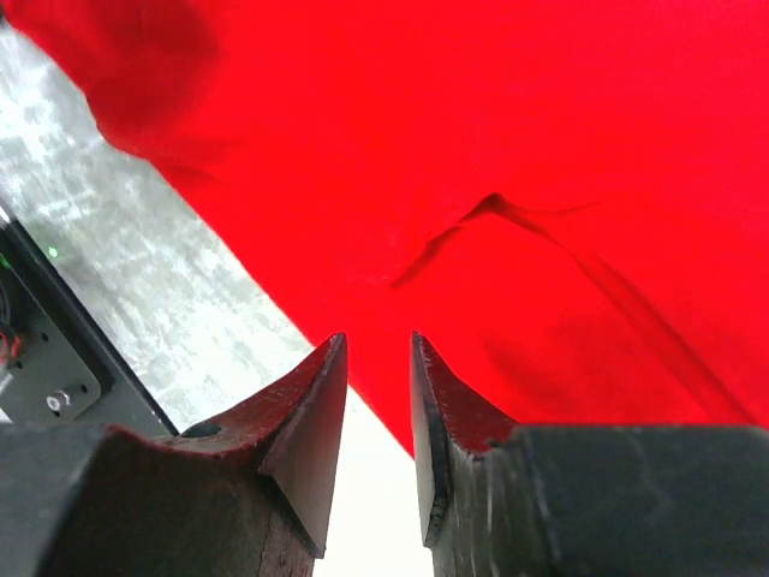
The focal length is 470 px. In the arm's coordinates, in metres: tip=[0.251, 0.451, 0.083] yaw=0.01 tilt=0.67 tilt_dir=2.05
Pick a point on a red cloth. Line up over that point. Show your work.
Red cloth: at (334, 132)
Going straight down, the gripper lands at: (428, 293)
Offset right in the image ≈ -0.040 m
Offset up in the image ≈ 0.065 m
Image right, in the arm's axes = (cos(yaw), sin(yaw)) = (cos(0.01), sin(0.01)) = (1.000, 0.010)
Image up, in the arm's axes = (-sin(yaw), cos(yaw)) = (-0.010, 1.000)
Move = offset right * image right + offset up * image up = -0.040 * (1.000, 0.010) + 0.065 * (-0.010, 1.000) = (-0.041, 0.065) m
Goal = tip + move = (0.251, 0.451) + (-0.041, 0.065) = (0.210, 0.516) m
Distance to move = sqrt((-0.041)^2 + 0.065^2) = 0.077 m
Lined up before the move (within 0.02 m)? 0.077 >= 0.02, so no
